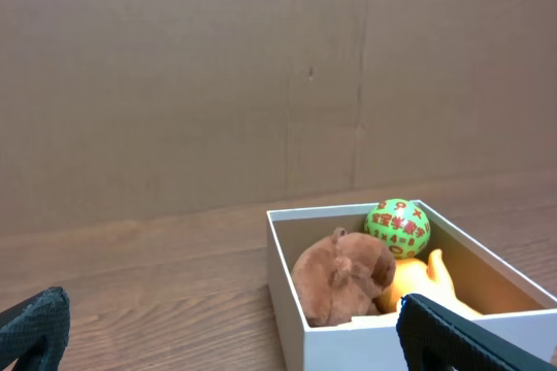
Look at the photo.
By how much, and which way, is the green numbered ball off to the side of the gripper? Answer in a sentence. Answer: To line the gripper up with the green numbered ball, it needs to move 6.5 in to the right.
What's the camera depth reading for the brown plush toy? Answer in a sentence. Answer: The scene depth at the brown plush toy is 12.0 in.
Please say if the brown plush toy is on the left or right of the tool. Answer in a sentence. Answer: From the hand's current position, the brown plush toy is to the right.
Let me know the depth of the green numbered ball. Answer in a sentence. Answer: From where the picture was taken, the green numbered ball is about 13.5 in away.
